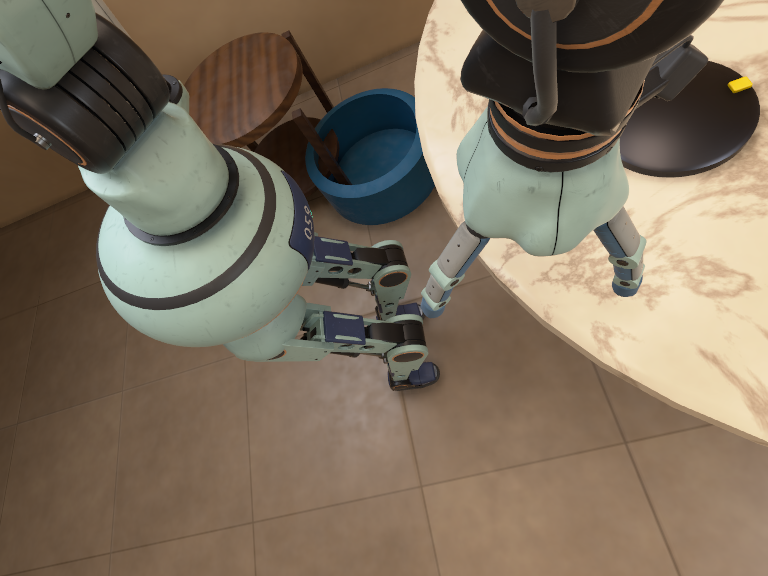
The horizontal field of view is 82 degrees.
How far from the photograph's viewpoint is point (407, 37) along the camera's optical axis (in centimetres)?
186.5

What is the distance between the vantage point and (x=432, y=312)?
334mm

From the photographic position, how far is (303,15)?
67.06 inches

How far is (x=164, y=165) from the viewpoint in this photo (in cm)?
50.3

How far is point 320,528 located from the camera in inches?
50.69

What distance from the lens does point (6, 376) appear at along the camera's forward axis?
1966mm

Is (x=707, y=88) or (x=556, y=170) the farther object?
(x=707, y=88)

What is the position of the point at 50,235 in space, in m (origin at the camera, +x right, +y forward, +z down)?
(-1.701, 2.245, -0.268)

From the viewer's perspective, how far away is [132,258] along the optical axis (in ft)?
1.939

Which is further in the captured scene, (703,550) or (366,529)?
(366,529)

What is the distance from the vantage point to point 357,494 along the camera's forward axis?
1.289 meters

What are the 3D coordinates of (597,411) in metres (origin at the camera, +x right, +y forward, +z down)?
(0.566, 1.167, 0.327)

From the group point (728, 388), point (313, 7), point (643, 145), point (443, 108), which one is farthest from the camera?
point (313, 7)

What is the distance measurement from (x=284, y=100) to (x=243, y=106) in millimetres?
130

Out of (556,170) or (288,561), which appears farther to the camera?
(288,561)

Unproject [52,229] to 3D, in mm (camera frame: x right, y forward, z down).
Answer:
(-1701, 2259, -300)

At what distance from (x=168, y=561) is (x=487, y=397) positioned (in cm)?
113.9

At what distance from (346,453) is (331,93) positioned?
1502 millimetres

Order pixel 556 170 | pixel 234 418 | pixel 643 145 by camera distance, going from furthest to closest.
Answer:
1. pixel 234 418
2. pixel 643 145
3. pixel 556 170

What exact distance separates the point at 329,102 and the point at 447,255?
1582 mm

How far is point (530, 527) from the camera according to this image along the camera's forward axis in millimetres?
1121

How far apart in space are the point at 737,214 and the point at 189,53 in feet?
6.283

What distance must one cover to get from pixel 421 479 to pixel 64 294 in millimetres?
1849
